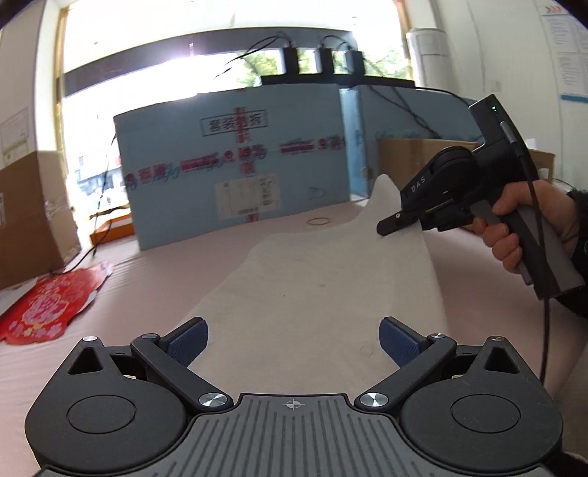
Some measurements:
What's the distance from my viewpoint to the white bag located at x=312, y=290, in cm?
27.9 centimetres

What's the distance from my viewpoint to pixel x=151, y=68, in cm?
230.7 centimetres

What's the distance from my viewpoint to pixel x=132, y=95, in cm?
229.9 centimetres

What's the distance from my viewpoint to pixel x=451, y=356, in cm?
8.0 centimetres

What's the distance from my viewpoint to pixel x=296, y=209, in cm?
59.6 centimetres

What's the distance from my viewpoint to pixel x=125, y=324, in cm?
26.1 centimetres

